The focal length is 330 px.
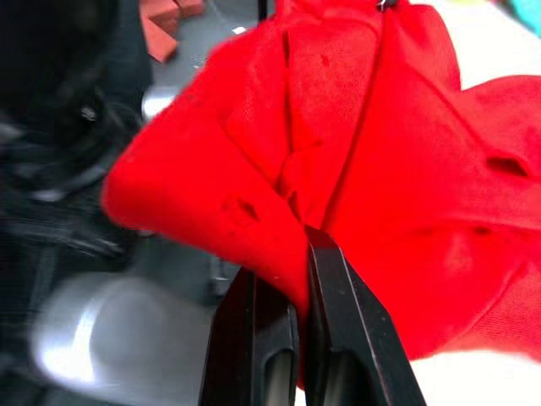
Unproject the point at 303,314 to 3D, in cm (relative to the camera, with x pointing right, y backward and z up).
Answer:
(0.6, -6.3, -2.2)

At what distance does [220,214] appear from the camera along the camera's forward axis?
0.204 feet

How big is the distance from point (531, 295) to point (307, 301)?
0.307ft

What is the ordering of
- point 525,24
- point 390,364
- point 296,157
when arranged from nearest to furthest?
point 390,364, point 296,157, point 525,24

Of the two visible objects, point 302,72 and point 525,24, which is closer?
point 302,72

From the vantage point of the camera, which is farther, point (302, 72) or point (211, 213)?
point (302, 72)

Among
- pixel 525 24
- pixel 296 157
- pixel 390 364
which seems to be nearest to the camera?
pixel 390 364

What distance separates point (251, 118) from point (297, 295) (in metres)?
0.051

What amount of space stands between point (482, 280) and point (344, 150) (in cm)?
6.1

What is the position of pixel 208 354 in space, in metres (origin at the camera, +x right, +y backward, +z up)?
(-0.011, -0.058, -0.027)

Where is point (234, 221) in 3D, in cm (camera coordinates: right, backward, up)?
(-0.7, -6.3, -0.4)

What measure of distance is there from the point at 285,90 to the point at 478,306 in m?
0.092

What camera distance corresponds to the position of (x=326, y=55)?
116mm

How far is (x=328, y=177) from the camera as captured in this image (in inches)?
3.93

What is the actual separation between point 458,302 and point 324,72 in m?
0.086

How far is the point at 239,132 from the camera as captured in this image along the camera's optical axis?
8.7cm

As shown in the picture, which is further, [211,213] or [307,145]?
[307,145]

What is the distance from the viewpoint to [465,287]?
0.338 ft

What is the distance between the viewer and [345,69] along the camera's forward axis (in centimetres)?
11.5

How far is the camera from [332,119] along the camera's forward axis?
0.349 ft

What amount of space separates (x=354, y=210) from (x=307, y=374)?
5.4 cm

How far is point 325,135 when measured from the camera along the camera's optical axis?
0.338ft

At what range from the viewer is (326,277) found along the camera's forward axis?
2.53 inches
